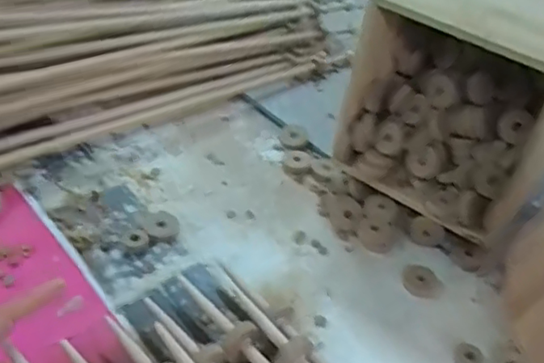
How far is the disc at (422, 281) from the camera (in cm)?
58.8
